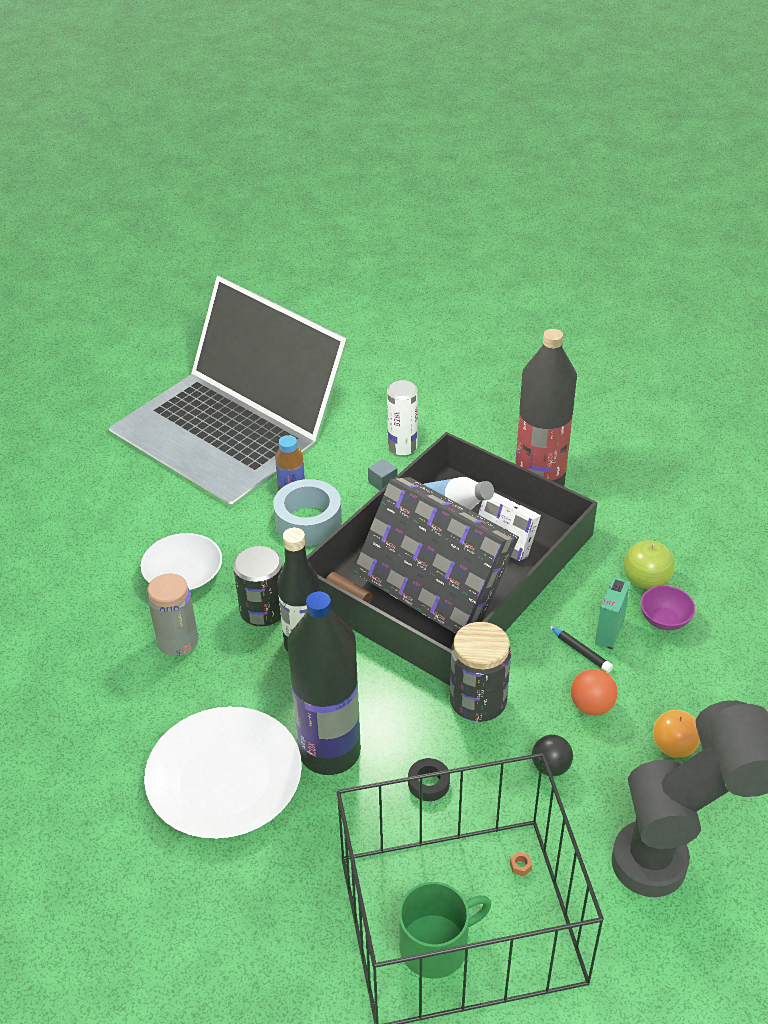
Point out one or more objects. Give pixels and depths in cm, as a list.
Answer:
- ball (594, 692): 174.5 cm
- jar (172, 614): 181.1 cm

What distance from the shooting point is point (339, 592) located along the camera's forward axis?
6.158 feet

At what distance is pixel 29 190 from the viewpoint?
292.2 cm

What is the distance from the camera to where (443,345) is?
8.034 feet

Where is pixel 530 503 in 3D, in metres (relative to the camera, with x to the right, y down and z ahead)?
(0.248, -0.014, 2.101)

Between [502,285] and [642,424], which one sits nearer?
[642,424]

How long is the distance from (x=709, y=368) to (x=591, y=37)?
1.55 m

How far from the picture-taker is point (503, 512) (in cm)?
199.2

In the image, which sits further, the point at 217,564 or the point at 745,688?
the point at 217,564

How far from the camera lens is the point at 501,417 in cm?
228.3

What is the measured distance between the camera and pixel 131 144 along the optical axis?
308.1 cm

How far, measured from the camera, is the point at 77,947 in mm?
1543

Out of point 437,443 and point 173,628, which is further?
point 437,443

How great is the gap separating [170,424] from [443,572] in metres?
0.68

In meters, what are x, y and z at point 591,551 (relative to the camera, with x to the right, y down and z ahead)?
(0.340, 0.065, 2.029)

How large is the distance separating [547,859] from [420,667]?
362 millimetres

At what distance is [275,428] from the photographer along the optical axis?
7.383 ft

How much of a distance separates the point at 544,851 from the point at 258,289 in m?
1.42
